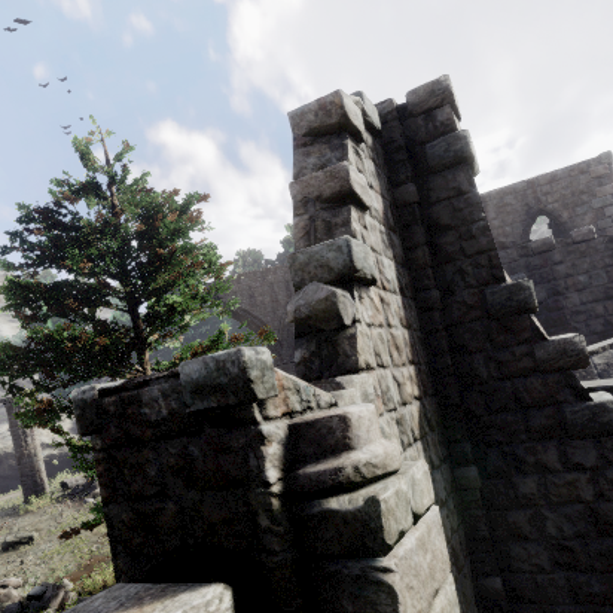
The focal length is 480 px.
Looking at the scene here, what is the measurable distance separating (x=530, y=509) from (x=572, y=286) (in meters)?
10.2

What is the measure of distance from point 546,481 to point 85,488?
21075 mm

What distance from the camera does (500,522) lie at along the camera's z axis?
654 centimetres

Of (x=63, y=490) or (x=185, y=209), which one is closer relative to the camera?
(x=185, y=209)

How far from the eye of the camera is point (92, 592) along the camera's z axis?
12.4m

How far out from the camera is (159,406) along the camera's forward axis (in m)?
2.78

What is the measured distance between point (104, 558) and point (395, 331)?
13.8 m

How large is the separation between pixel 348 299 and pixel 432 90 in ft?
14.9

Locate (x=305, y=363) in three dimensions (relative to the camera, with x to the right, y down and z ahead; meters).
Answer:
(0.00, 0.58, 4.72)

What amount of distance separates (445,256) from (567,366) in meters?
2.40

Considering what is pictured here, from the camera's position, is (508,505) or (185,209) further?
(185,209)

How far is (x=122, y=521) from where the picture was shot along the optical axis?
288 centimetres

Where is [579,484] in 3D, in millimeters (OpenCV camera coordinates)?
(3808, 2462, 6078)

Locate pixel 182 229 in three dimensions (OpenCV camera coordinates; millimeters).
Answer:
(-2876, -1737, 11856)

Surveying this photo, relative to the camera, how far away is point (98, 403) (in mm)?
3021

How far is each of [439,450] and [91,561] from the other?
43.9ft

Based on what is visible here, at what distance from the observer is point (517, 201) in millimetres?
20496

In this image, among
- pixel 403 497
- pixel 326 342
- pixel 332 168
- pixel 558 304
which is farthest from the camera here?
pixel 558 304

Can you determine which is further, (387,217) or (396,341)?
(387,217)

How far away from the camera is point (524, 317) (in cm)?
666

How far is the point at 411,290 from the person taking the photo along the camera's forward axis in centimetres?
699

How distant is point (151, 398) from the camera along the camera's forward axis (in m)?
2.82

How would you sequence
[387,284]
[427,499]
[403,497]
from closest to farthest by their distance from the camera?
[403,497] → [427,499] → [387,284]
